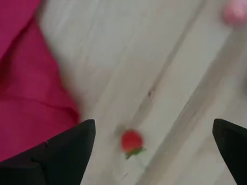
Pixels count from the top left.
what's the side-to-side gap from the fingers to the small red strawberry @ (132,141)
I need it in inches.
About 0.8 in left, I think.
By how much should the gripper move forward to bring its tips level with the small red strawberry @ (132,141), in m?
Close to 0.075 m.
